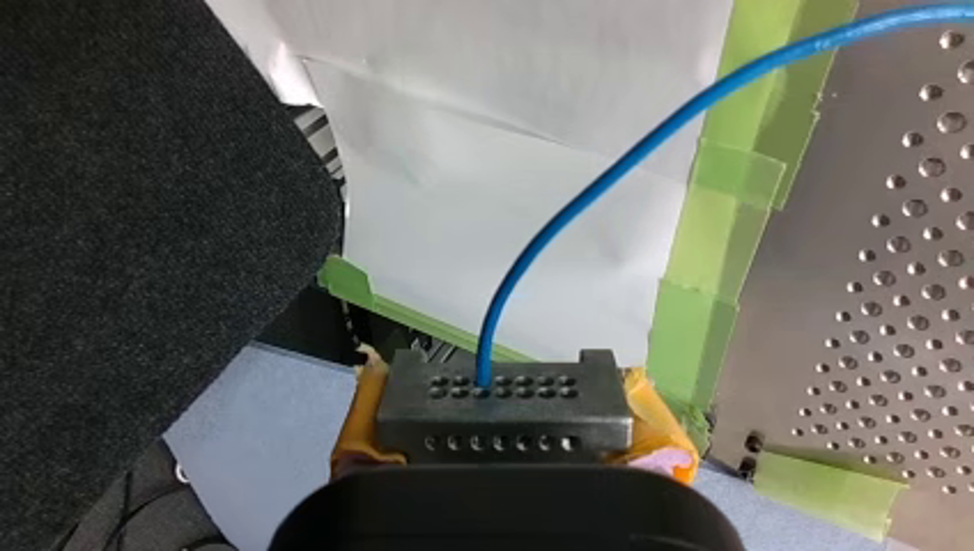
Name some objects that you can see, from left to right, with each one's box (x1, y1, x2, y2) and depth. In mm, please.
black fabric chair: [0, 0, 340, 551], 432 mm
white paper sheet: [207, 0, 319, 106], 459 mm
white paper sheet: [209, 0, 733, 363], 405 mm

